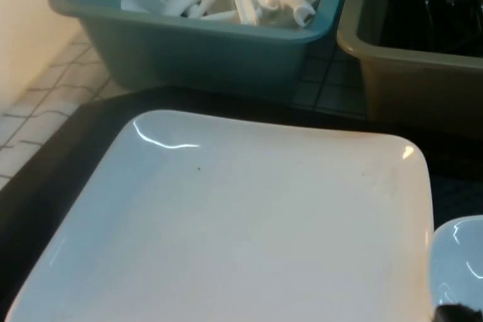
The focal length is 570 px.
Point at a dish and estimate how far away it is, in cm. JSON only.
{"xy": [224, 291], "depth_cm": 37.2}
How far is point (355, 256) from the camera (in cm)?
39.0
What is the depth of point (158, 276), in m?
0.38
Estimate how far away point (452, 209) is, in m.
0.43
